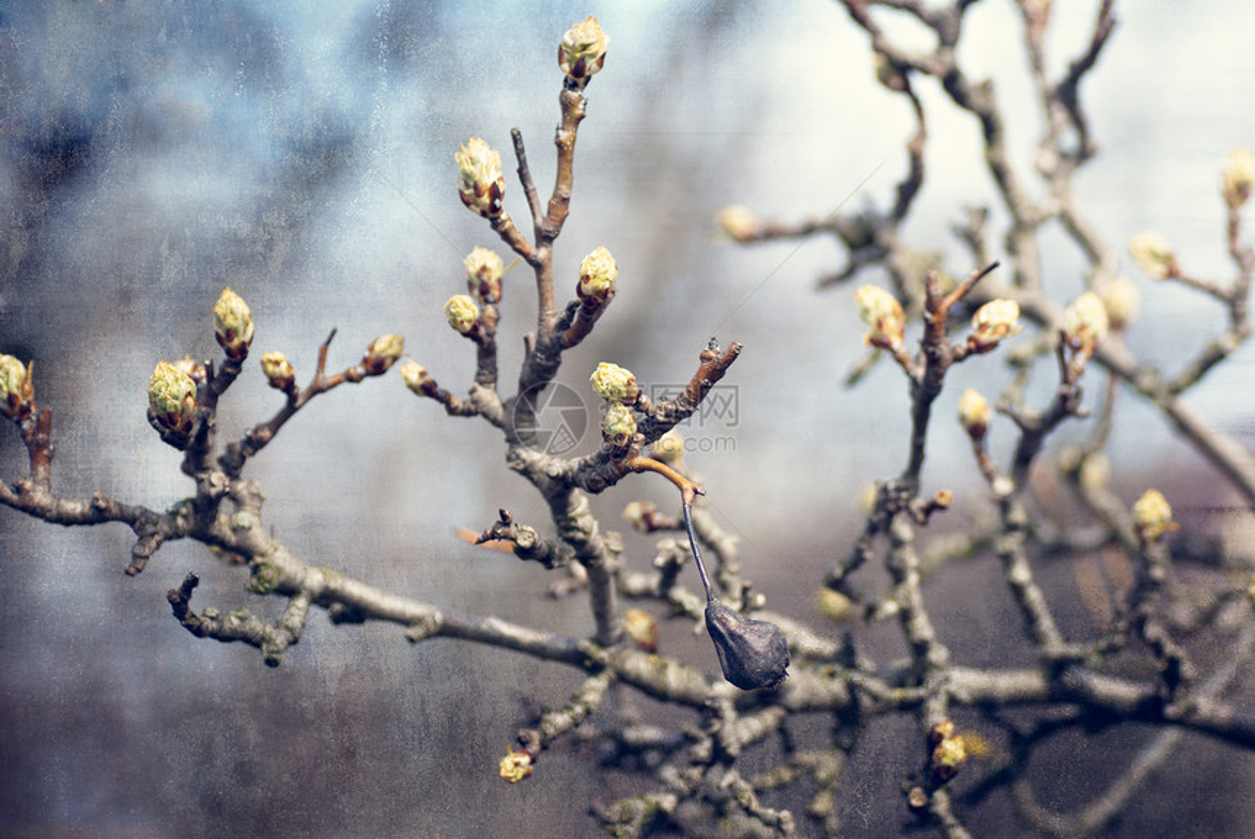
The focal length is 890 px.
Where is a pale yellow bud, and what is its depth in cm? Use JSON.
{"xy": [480, 178], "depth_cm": 18.0}
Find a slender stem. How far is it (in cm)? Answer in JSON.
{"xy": [696, 552], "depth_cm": 17.3}
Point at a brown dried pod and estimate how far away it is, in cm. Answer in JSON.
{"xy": [747, 648], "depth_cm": 17.2}
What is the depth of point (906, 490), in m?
0.23
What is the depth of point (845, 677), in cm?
24.2
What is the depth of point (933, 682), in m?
0.24
